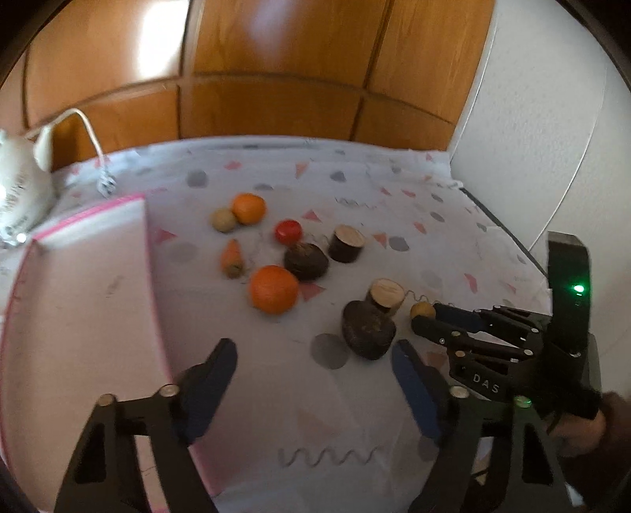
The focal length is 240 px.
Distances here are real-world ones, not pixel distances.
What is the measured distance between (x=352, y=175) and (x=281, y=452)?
0.410 meters

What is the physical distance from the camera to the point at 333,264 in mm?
250

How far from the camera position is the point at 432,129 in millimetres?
559

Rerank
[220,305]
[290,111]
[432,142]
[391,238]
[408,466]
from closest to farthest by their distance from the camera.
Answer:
[408,466]
[220,305]
[391,238]
[290,111]
[432,142]

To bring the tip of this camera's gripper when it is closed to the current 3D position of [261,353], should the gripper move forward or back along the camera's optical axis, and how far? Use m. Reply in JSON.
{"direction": "forward", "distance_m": 0.035}

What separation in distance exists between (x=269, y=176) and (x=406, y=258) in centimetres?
22.8

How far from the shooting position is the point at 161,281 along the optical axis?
186 mm

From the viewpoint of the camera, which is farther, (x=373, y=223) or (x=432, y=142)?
(x=432, y=142)

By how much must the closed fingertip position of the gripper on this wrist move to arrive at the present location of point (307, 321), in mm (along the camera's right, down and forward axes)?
(-4, 4, 63)

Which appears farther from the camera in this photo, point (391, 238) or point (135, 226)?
point (391, 238)

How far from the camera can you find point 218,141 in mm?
387

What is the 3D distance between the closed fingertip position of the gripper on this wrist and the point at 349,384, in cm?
6.0

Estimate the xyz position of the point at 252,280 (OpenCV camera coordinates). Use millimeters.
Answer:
(-46, 5, 180)

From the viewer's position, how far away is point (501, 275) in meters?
0.312

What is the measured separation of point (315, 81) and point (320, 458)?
572 mm

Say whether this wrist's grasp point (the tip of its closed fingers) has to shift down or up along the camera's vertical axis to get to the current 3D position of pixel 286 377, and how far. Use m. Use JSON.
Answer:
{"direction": "down", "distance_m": 0.036}

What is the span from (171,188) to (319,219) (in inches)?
8.18

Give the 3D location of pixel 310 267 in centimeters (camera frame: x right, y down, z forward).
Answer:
(-0.2, -0.6, 21.5)

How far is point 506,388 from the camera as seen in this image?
9.3cm

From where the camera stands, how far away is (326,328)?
0.632 feet

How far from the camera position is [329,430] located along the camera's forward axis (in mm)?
134

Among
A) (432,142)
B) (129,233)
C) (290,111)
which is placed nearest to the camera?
(129,233)

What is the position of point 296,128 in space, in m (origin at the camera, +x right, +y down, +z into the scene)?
(-0.035, -0.312, 0.449)

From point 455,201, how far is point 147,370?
0.616 metres

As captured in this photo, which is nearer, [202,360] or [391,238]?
[202,360]

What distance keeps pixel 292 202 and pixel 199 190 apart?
13.1 cm

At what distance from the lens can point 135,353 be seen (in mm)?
135
